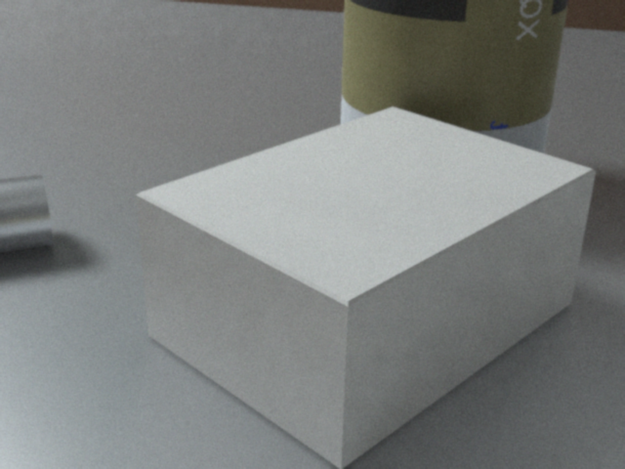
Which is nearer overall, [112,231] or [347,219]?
[347,219]

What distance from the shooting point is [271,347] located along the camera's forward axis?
0.704 ft

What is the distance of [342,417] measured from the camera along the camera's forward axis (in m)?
0.203

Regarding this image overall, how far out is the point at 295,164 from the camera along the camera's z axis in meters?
0.259

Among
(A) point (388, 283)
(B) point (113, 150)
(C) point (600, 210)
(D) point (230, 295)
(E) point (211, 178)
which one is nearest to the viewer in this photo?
(A) point (388, 283)

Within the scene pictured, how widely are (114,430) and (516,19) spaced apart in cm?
19.6

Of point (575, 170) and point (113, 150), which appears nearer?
point (575, 170)

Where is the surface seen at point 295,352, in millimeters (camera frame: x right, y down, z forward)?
(-4, 29, 208)

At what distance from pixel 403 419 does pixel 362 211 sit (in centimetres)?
5.7

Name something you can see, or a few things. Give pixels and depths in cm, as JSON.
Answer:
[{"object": "box", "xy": [360, 270], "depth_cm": 20.1}]

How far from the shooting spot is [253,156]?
264 mm

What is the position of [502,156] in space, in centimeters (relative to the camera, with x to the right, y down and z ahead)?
(6.1, -2.5, 26.8)

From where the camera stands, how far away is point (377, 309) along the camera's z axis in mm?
197

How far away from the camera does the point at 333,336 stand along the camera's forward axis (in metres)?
0.195

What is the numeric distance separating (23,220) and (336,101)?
22.2 cm

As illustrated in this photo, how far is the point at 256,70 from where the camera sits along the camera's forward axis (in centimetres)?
52.3

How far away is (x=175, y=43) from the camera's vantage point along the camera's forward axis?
578 millimetres
